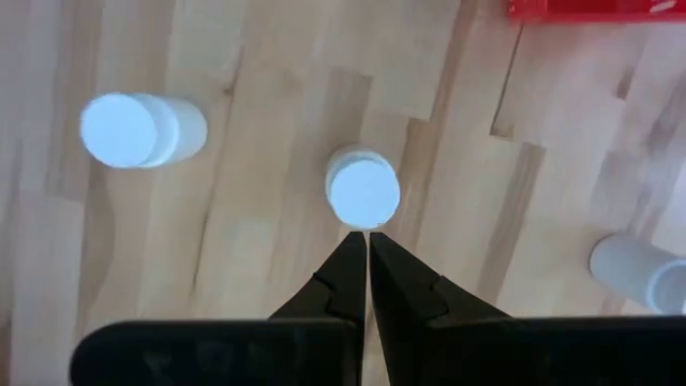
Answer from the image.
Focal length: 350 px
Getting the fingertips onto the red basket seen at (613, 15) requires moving 13 centimetres right, 8 centimetres up and 11 centimetres forward.
